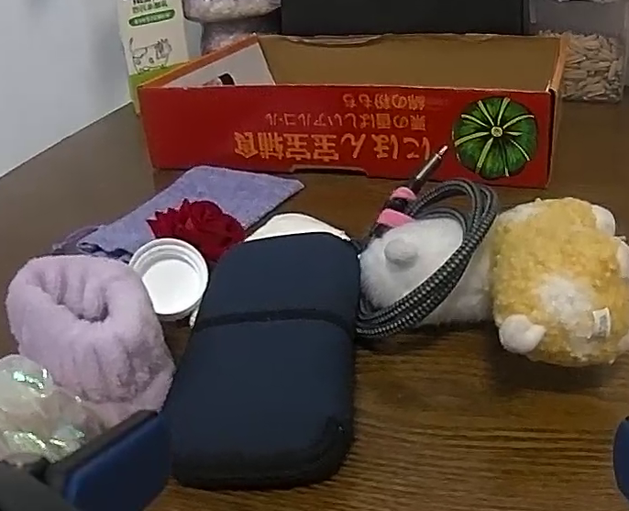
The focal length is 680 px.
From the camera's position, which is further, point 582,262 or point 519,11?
point 519,11

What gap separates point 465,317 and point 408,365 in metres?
0.034

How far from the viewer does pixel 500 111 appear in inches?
17.33

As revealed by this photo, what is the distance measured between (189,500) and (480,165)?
0.319 meters

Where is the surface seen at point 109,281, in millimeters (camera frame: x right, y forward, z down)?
(-86, 276, 11)

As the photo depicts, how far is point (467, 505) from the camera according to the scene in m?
0.222

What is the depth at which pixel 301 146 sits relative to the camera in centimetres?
50.8

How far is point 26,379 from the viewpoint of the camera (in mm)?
235

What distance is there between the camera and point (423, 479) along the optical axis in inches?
9.31

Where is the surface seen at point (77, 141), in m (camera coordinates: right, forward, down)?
(-0.256, 0.694, -0.120)

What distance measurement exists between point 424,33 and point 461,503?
21.47 inches

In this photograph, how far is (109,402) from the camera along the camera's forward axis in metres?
0.252

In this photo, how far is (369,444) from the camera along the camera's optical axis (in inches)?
10.08

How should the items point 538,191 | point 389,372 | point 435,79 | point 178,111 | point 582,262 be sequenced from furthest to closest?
point 435,79 > point 178,111 > point 538,191 > point 389,372 > point 582,262

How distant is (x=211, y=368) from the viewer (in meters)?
0.266

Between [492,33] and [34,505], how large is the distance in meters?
0.655

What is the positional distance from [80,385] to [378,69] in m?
0.527

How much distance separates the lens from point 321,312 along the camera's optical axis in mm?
284

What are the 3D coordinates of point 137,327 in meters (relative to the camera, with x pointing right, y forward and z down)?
(-0.068, 0.254, 0.027)

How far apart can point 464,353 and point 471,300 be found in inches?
1.01

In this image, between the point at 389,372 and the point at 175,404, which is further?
the point at 389,372

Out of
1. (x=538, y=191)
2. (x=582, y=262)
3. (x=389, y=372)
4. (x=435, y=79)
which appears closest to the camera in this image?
(x=582, y=262)

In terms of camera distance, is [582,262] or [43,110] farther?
[43,110]
